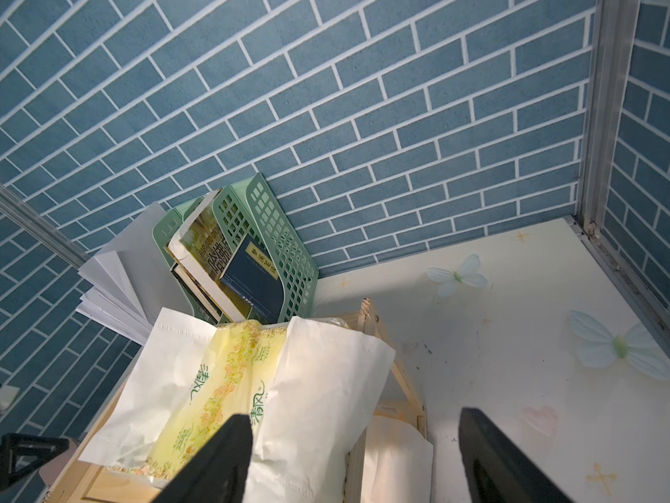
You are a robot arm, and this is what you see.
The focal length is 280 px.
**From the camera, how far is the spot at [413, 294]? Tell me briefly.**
It's roughly 556 millimetres from the lens.

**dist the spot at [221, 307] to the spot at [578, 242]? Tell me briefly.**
Around 662 millimetres, point to point.

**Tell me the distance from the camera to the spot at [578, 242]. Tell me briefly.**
480 millimetres.

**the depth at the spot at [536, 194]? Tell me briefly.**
Its depth is about 536 millimetres.

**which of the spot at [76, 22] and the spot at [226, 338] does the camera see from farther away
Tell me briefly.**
I'd go with the spot at [76, 22].

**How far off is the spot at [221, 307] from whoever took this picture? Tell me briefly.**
It's about 548 millimetres away.

